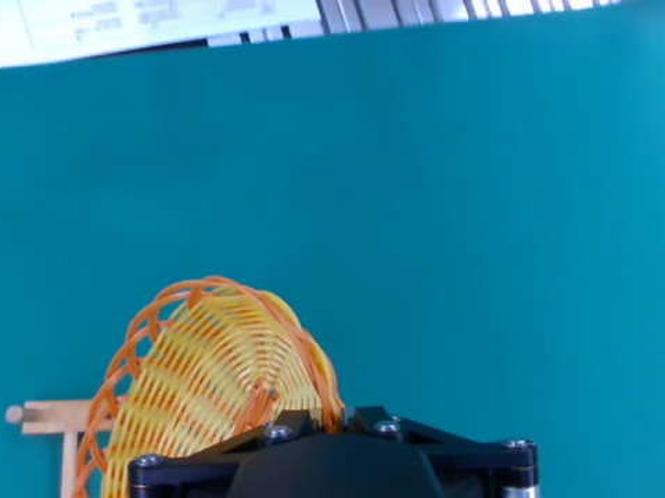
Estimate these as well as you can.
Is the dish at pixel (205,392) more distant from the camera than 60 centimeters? no
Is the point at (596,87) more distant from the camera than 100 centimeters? no
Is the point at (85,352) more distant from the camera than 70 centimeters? no
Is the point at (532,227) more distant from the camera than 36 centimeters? yes
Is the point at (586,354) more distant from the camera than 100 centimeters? no
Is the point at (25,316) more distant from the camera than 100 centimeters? no
